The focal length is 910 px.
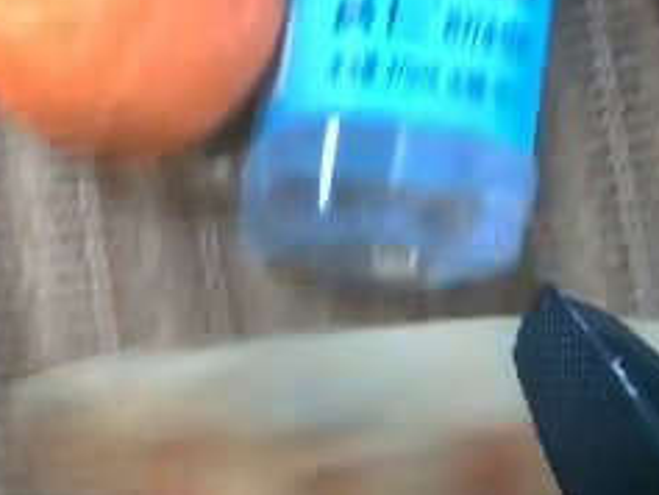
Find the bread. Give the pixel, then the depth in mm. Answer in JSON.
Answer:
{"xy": [365, 485], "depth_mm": 205}

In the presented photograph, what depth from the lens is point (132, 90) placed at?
0.178 meters

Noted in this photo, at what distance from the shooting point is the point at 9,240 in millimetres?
224

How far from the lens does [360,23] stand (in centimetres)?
19.3

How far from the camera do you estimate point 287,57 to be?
199mm

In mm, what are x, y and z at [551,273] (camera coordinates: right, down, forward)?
(57, 8, 256)

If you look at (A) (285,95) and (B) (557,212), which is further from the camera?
(B) (557,212)

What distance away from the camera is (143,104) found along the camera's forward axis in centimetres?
18.1

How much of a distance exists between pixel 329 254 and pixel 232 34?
51mm

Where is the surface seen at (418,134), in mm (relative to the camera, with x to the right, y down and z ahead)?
(16, -22, 190)

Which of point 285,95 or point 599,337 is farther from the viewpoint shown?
point 285,95

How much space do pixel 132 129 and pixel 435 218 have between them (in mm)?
64

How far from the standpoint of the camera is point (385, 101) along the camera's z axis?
190mm

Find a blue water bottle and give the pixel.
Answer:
[418, 70]

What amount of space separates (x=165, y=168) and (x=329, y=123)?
63mm

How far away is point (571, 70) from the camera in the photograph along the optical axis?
0.268m

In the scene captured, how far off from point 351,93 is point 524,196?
42 mm

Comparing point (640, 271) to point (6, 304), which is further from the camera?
point (640, 271)

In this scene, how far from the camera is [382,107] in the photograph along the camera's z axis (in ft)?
0.622
